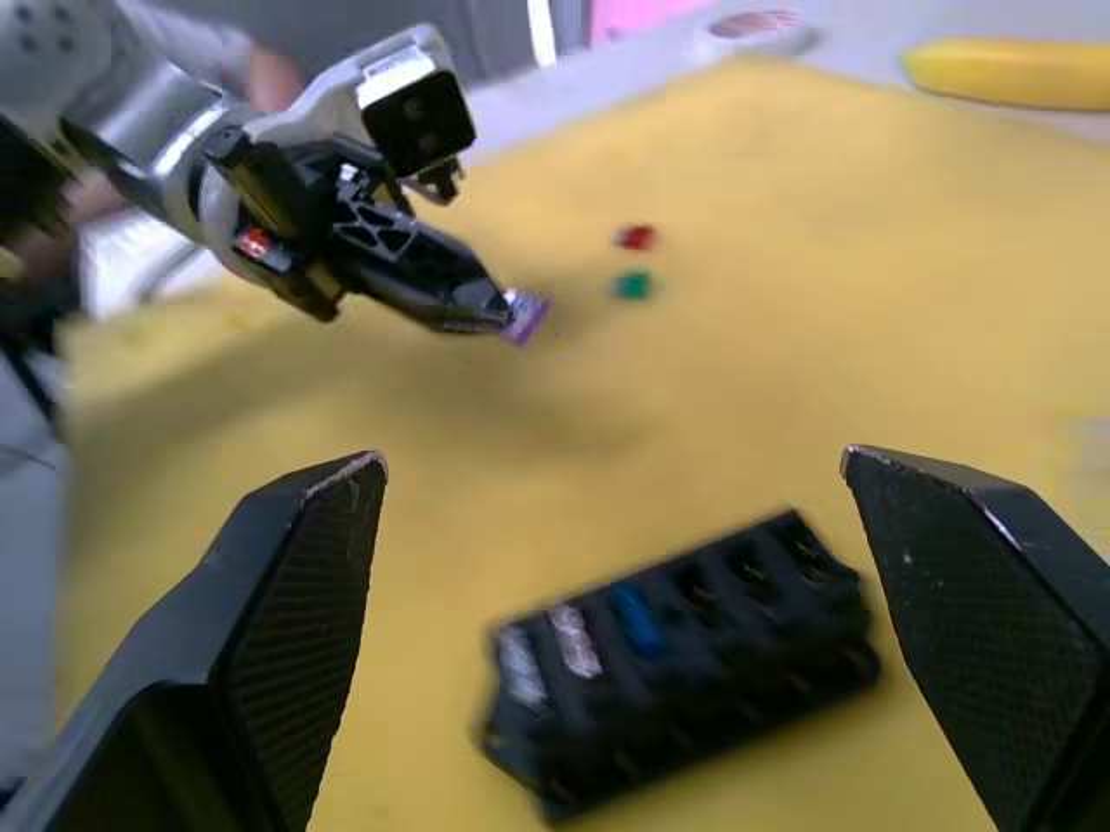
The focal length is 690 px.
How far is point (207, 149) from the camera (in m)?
0.221
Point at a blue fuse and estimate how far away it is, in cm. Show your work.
Pixel: (630, 605)
Edge pixels: (618, 582), (656, 658)
Size in the image = sqrt((656 - 618)^2 + (658 - 582)^2) = 85 px
Real size: about 2.2 cm
Distance from the camera = focal length * real size / size in the image = 690 * 2.2 / 85 = 17.9 cm
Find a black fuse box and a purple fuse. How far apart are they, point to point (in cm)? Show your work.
Black fuse box: pixel (646, 675), depth: about 16.2 cm
Purple fuse: pixel (529, 307), depth: about 24.9 cm
Difference across the image: about 10.5 cm
Depth difference = 24.9 - 16.2 = 8.7 cm
Total distance = sqrt(difference across the image^2 + depth difference^2) = sqrt(10.5^2 + 8.7^2) = 13.6 cm
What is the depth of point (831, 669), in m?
0.169
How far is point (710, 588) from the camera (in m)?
0.178
